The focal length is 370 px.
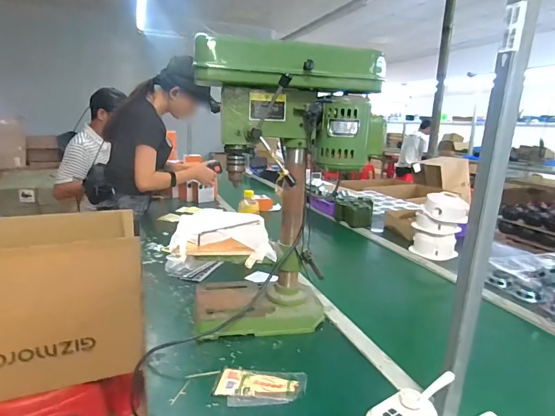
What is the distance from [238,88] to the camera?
27.94 inches

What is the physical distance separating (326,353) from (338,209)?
104.0cm

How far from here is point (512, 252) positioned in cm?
125.3

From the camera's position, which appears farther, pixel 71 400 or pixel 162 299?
pixel 71 400

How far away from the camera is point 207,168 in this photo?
1.658 meters

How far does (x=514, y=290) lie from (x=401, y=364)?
710mm

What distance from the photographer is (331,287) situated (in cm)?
190.8

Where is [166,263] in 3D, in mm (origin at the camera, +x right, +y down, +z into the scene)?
(-331, 166, 1099)

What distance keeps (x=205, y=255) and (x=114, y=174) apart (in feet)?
3.610

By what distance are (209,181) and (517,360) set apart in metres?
1.323

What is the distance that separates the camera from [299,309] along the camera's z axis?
0.801 meters

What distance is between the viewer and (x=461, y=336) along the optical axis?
510mm

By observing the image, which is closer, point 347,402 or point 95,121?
point 347,402

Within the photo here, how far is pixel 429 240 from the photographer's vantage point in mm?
1235

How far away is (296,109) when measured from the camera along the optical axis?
73.5cm

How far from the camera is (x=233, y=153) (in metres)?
0.750

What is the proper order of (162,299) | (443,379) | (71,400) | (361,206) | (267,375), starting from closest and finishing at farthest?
(443,379), (267,375), (162,299), (71,400), (361,206)

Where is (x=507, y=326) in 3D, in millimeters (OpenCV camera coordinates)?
(577, 296, 922)

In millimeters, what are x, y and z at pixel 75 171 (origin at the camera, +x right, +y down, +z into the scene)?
(-1085, -195, 1972)

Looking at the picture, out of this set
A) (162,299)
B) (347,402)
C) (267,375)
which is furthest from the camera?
(162,299)

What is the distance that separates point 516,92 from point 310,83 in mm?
359

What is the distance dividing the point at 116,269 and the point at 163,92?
0.784m

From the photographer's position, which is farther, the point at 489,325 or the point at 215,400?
the point at 489,325
